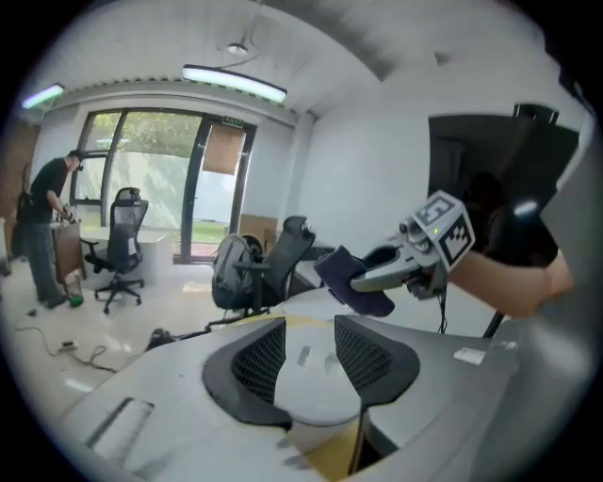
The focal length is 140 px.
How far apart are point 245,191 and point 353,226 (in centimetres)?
170.8

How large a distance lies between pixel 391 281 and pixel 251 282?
873 millimetres

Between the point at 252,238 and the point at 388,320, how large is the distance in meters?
1.23

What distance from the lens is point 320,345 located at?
1.295 feet

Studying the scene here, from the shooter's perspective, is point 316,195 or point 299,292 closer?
point 299,292

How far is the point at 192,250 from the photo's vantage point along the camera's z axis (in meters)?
2.05

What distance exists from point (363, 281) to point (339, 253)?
0.172ft

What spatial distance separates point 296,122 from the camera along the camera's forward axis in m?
2.01

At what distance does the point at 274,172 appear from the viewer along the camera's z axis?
218.5cm

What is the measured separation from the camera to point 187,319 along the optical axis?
1009mm

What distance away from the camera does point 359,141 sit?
124.7 cm

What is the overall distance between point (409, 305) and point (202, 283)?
2261mm

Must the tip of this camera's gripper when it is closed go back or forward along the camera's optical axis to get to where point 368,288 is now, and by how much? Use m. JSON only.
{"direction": "forward", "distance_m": 0.088}

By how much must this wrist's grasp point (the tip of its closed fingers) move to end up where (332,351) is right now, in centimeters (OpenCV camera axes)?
(7.8, 28.3, 25.9)

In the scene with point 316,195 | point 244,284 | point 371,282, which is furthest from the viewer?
point 316,195

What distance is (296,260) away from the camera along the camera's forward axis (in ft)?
3.40

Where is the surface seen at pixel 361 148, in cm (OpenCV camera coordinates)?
(57.9, -95.5, 123.3)

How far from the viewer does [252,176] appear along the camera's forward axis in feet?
6.76

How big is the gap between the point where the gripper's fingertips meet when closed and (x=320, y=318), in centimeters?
91.0

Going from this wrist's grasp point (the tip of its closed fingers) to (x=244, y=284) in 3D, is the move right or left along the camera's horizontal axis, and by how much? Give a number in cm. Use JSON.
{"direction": "left", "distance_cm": 39.9}

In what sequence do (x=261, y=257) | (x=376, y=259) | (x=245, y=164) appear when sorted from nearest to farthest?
1. (x=376, y=259)
2. (x=261, y=257)
3. (x=245, y=164)

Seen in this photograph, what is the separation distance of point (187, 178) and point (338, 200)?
228.7 centimetres

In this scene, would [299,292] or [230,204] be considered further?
[230,204]

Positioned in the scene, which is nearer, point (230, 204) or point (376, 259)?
point (376, 259)

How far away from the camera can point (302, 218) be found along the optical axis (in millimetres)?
1129

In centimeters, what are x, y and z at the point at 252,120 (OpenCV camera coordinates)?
(-87.6, -204.6, 188.6)

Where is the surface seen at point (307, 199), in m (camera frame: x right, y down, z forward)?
(0.050, -0.615, 1.979)
